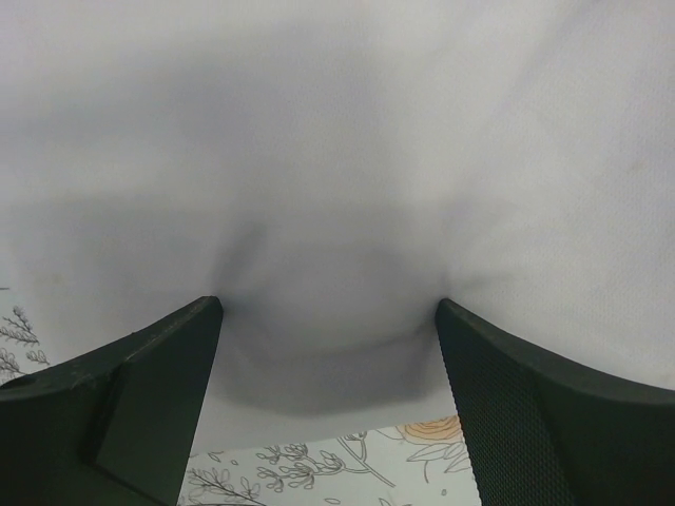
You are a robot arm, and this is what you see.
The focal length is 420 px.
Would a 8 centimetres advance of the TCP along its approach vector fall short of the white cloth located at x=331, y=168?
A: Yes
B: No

B

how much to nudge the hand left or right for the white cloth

right 0.2 centimetres

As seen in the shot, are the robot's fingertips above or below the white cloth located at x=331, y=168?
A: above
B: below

B

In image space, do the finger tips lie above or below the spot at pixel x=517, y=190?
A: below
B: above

A

